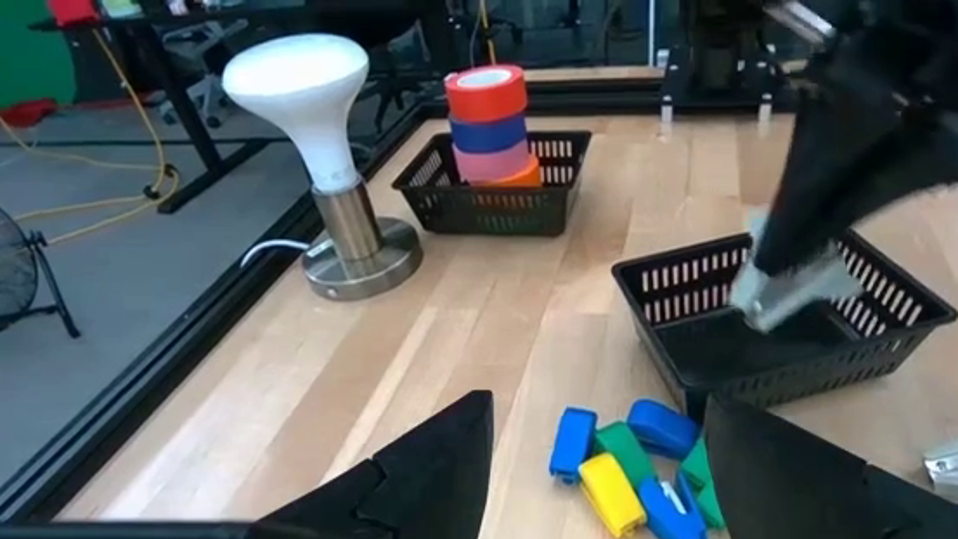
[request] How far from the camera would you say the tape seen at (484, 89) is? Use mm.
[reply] 428 mm
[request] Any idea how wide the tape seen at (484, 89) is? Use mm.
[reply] 61 mm
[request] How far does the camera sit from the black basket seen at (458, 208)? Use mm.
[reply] 485 mm
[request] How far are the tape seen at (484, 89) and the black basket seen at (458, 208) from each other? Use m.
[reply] 0.103 m
